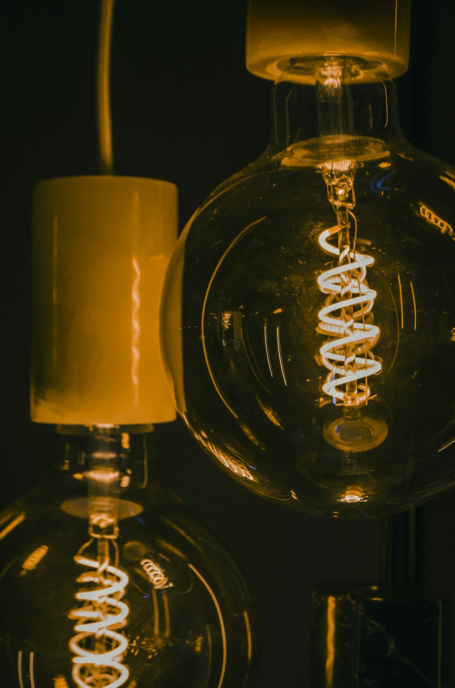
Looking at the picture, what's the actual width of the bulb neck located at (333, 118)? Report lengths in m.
about 0.04 meters
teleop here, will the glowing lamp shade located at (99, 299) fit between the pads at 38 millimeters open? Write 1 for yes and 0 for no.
0
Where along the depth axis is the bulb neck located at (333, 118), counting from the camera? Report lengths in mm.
about 421 millimeters
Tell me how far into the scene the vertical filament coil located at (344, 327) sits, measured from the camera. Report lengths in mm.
about 392 millimeters
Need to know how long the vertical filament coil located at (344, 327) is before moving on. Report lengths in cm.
about 6 centimeters
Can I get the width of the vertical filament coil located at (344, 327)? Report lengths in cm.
about 2 centimeters
